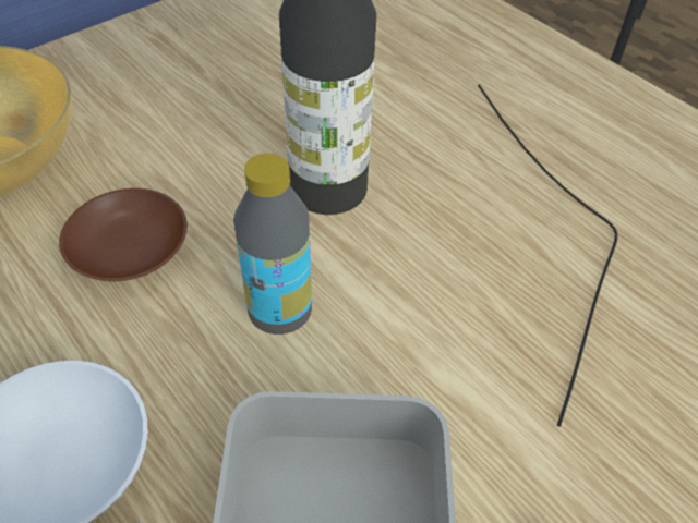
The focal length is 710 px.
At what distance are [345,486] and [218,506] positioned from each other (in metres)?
0.103

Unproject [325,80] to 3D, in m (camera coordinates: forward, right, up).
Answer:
(0.548, -0.018, 0.141)

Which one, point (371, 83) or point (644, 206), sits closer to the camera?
point (371, 83)

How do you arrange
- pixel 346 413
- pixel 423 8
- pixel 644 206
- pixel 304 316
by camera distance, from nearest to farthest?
1. pixel 346 413
2. pixel 304 316
3. pixel 644 206
4. pixel 423 8

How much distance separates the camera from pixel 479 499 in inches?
19.35

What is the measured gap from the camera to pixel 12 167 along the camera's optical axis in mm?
607

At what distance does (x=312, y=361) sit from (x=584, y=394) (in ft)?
0.699

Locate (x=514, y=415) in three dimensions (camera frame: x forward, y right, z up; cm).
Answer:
(53.4, 12.5, -11.7)

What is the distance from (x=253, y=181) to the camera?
1.523 ft

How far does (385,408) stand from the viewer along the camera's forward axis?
479 millimetres

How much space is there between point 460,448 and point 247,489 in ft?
0.513

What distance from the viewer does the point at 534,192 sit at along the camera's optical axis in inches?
27.14

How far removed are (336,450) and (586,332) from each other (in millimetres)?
229

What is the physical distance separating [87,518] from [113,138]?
413 mm

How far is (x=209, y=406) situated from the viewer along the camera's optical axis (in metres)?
0.533

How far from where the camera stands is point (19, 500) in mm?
481

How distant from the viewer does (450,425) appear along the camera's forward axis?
0.527 m

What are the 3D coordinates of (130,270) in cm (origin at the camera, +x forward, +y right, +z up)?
(61.1, -18.9, -0.8)

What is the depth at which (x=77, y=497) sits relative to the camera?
0.483 metres

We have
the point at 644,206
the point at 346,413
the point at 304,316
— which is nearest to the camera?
the point at 346,413

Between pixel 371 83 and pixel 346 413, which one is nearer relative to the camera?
pixel 346 413

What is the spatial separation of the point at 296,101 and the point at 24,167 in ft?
0.818

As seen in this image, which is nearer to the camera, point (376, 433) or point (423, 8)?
point (376, 433)
